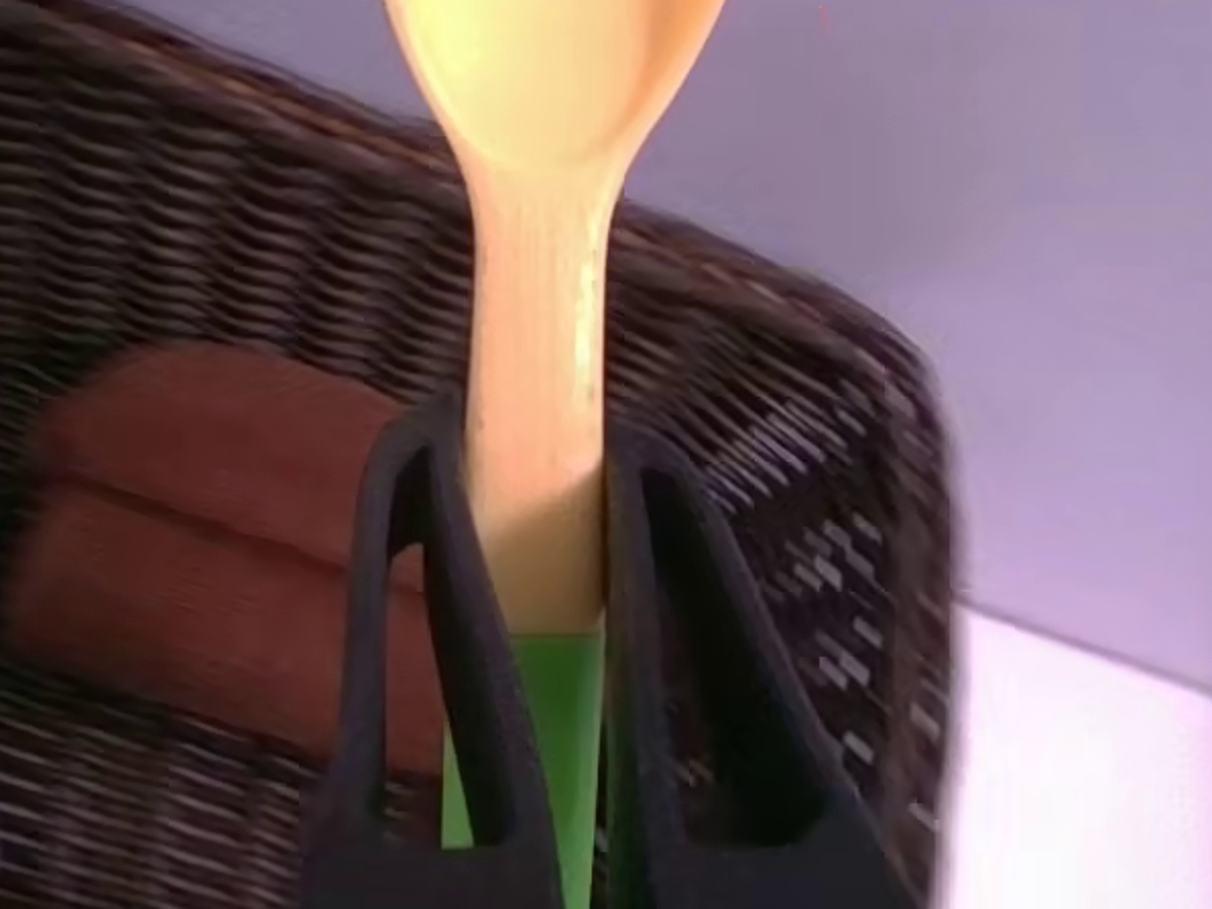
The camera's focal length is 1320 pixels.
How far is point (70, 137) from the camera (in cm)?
27.0
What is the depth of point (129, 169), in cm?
27.5
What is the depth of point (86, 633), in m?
0.252
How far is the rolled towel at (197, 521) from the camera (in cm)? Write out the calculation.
Physical span ≈ 7.1 cm
Endpoints: (163, 703), (231, 348)
Span in the image = √((231 - 163)² + (703 - 348)²) = 361 px
Depth = focal length × physical span / span in the image = 1320 × 7.1 / 361 = 26.0 cm
